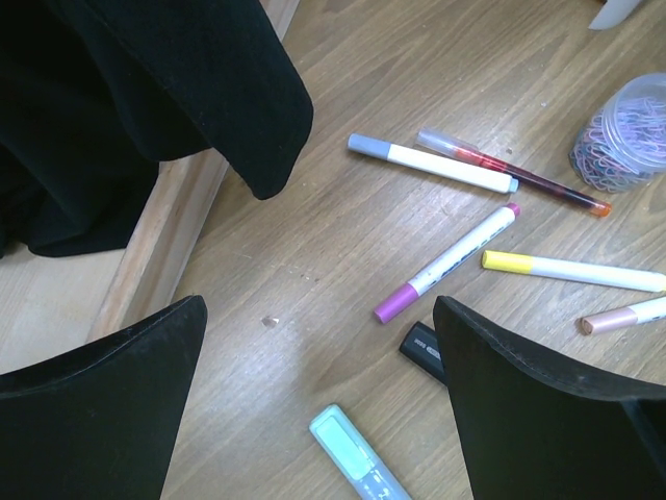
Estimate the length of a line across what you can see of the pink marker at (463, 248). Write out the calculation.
Actual size ≈ 12.2 cm
Endpoints: (378, 317), (517, 206)
Size in pixels = √((517 - 378)² + (317 - 206)²) = 178 px
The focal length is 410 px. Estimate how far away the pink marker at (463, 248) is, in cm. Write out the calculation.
Depth = focal length · actual size / size in pixels = 410 · 12.2 / 178 = 28.1 cm
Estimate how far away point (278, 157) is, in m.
0.20
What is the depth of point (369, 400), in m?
0.27
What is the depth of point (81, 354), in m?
0.09
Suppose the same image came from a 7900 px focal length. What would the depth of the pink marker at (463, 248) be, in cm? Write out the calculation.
Depth = focal length · actual size / size in pixels = 7900 · 12.2 / 178 = 541.5 cm
